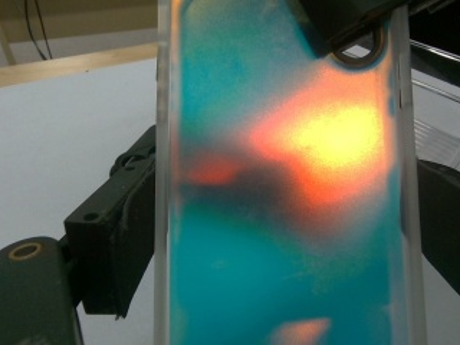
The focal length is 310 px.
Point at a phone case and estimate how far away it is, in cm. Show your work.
Pixel: (286, 204)
Edge pixels: (158, 172), (414, 172)
Apparent size = 414 - 158 = 256 px
Physical size ≈ 6.7 cm
Distance = focal length · physical size / apparent size = 310 · 6.7 / 256 = 8.1 cm
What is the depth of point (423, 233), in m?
0.088
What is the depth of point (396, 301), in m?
0.077
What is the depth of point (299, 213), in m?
0.081
